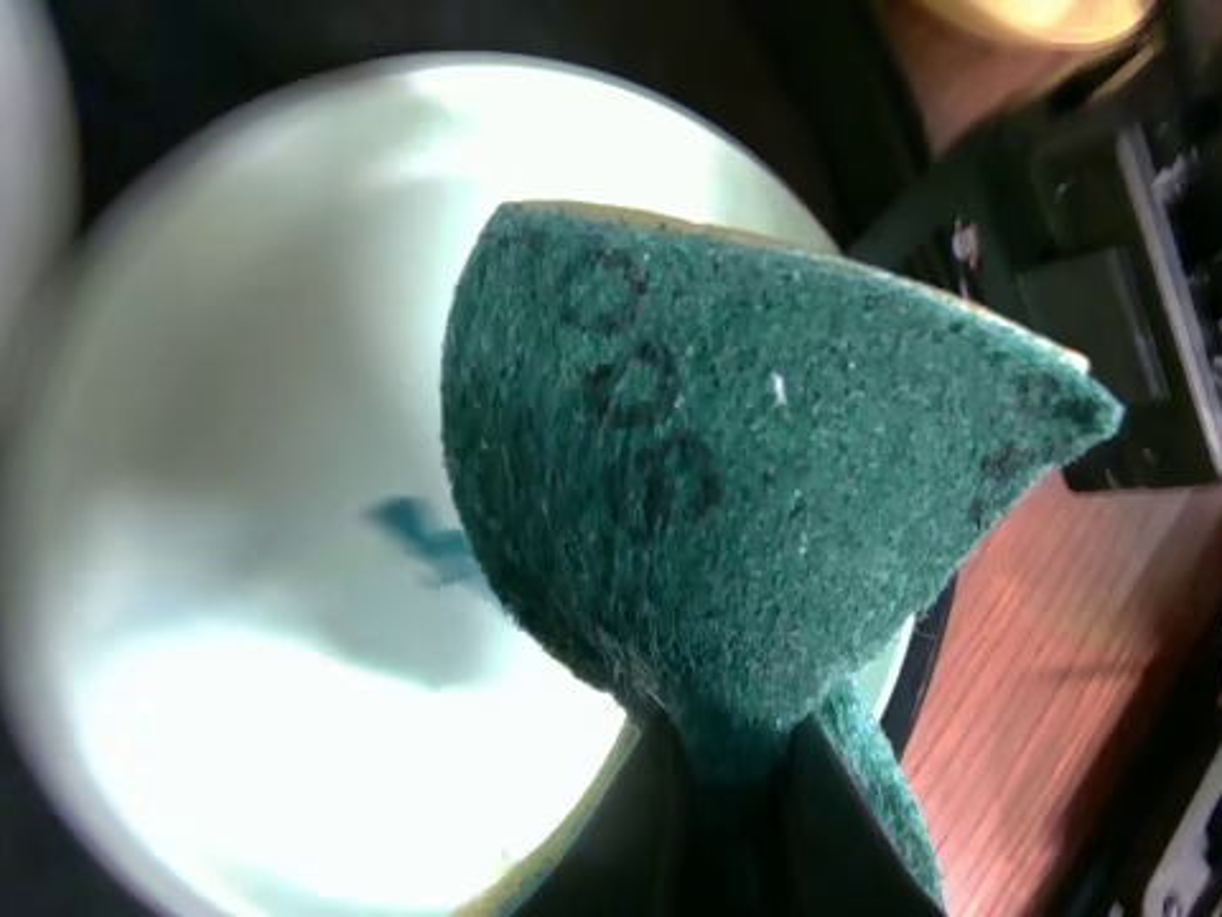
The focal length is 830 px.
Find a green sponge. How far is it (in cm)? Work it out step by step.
Position in the image: (752, 431)
Opposite edges: (516, 205), (913, 611)
Size in the image = √((913 − 516)² + (611 − 205)²) = 568 px
True size ≈ 6.1 cm
Distance from the camera = focal length × true size / size in the image = 830 × 6.1 / 568 = 8.9 cm
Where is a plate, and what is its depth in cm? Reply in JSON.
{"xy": [314, 747], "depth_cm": 15.6}
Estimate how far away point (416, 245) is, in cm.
17.0
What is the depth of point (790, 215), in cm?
19.8
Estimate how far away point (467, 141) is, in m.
0.175
